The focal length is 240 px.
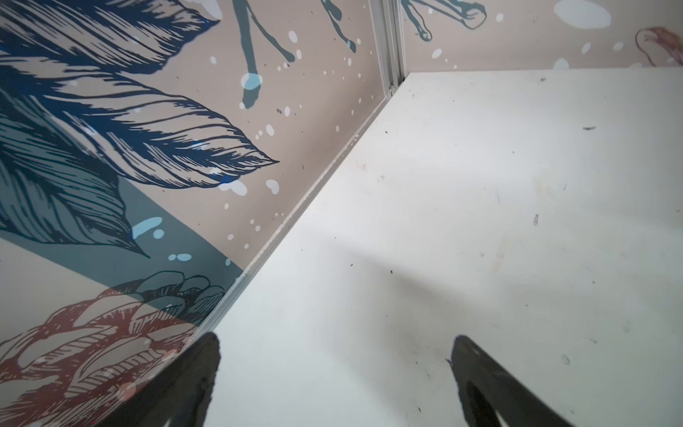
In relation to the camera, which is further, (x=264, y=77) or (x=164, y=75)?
(x=264, y=77)

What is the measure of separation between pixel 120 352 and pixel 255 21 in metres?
0.378

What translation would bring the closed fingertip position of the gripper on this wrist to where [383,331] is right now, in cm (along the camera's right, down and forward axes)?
(3.9, 4.8, 11.1)

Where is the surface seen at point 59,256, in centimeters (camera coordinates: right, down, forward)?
(-23.9, 3.8, 20.5)

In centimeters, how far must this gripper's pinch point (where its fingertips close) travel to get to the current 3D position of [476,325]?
14.7

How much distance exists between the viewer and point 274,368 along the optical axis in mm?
217

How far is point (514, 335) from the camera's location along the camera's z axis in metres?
0.177

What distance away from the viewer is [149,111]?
0.226 meters

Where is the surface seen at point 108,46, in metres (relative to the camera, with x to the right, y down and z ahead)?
(-0.187, -0.124, 0.195)

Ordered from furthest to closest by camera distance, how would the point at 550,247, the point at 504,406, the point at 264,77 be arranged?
the point at 264,77, the point at 550,247, the point at 504,406

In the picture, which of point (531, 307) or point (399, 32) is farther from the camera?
point (399, 32)

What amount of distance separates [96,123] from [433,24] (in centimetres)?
48.5

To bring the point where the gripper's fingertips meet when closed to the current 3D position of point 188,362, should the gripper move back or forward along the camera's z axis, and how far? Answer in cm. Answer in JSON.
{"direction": "back", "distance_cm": 1.9}

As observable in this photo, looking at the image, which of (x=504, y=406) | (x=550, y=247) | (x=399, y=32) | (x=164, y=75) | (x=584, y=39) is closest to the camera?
(x=504, y=406)

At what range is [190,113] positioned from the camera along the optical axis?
252mm

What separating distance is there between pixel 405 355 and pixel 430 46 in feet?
1.557

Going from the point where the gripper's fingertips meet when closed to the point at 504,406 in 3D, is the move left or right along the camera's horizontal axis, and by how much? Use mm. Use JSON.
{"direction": "right", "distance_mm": 48}

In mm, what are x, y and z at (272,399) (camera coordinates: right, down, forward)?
(-56, 151, 203)

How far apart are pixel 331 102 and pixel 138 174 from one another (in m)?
0.285

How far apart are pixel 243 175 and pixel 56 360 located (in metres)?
0.239

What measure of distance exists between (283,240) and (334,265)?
8.2 cm

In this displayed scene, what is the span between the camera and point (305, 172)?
0.400 metres

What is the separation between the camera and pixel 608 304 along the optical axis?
0.560ft

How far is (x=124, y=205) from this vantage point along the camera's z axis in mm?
230

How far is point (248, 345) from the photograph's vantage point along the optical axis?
0.238m

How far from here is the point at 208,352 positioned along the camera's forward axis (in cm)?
8.7

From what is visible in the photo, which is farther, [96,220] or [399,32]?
[399,32]
